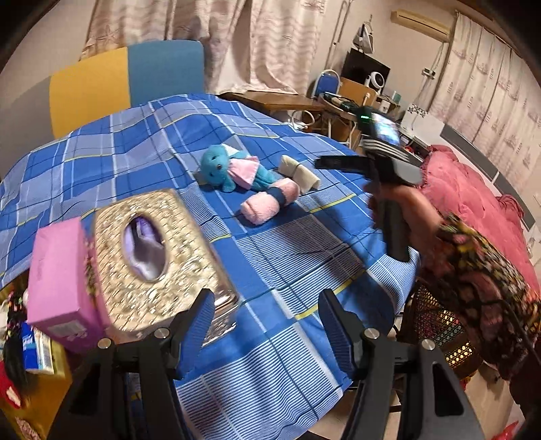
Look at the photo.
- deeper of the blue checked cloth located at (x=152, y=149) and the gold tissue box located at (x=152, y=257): the blue checked cloth
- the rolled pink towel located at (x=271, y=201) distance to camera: 14.0 in
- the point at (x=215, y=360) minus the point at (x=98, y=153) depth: -9.5 in
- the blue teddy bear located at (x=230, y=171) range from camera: 15.1 in
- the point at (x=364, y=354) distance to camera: 2.6 in
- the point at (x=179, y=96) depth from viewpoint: 27.2 in
